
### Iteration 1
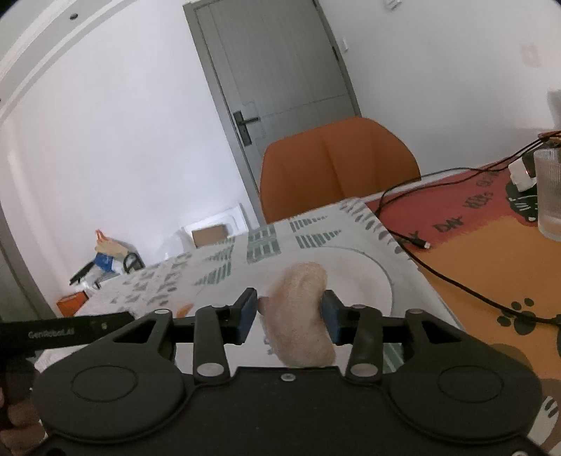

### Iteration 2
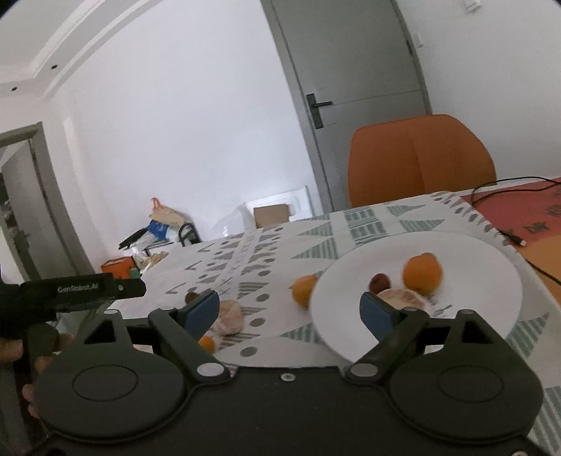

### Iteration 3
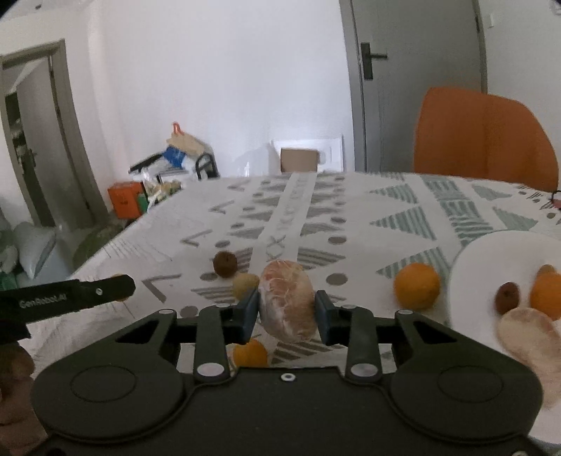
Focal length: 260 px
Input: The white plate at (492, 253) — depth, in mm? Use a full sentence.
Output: In camera coordinates, the white plate at (492, 253) has a depth of 180 millimeters.
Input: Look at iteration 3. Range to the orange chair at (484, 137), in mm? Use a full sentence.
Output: The orange chair at (484, 137) sits 541 millimeters from the camera.
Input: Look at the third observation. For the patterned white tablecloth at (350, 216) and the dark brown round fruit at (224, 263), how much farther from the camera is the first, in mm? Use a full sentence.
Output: The range offset of the patterned white tablecloth at (350, 216) beyond the dark brown round fruit at (224, 263) is 65 millimeters.
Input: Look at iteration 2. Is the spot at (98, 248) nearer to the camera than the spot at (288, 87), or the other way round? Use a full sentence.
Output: Between the spot at (288, 87) and the spot at (98, 248), the one that comes first in depth is the spot at (288, 87).
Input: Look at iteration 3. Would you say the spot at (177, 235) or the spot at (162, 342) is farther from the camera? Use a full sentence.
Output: Measured from the camera, the farther of the spot at (177, 235) and the spot at (162, 342) is the spot at (177, 235).
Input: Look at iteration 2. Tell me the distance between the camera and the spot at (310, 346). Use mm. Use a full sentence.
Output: The distance between the lens and the spot at (310, 346) is 241 millimeters.
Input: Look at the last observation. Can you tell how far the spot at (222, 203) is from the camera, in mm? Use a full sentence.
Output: The spot at (222, 203) sits 407 millimeters from the camera.
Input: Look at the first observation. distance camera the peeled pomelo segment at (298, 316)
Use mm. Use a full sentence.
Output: From where the picture was taken, the peeled pomelo segment at (298, 316) is about 116 millimeters away.
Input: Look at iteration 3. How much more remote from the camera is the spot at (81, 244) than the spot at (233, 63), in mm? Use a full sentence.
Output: Behind the spot at (233, 63), at a greater camera distance, sits the spot at (81, 244), by 549 millimeters.
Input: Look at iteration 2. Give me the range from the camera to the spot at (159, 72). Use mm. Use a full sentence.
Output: The camera's distance to the spot at (159, 72) comes out to 1567 millimeters.
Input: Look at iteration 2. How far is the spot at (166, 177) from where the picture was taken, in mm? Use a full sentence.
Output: The camera's distance to the spot at (166, 177) comes out to 1905 millimeters.
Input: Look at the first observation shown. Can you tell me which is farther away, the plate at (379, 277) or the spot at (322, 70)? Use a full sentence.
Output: Of the two, the plate at (379, 277) and the spot at (322, 70), the farther is the spot at (322, 70).
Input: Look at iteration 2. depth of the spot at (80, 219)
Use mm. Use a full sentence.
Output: The spot at (80, 219) sits 2100 millimeters from the camera.
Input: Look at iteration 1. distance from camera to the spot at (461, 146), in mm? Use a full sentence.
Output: Along the camera's viewing axis, the spot at (461, 146) is 764 millimeters out.
